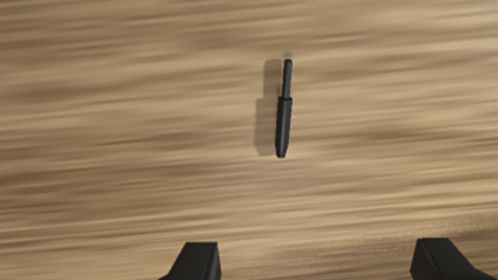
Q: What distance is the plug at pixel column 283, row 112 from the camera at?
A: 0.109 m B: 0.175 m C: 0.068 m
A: B
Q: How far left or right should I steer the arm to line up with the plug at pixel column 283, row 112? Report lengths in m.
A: Left by 0.008 m.
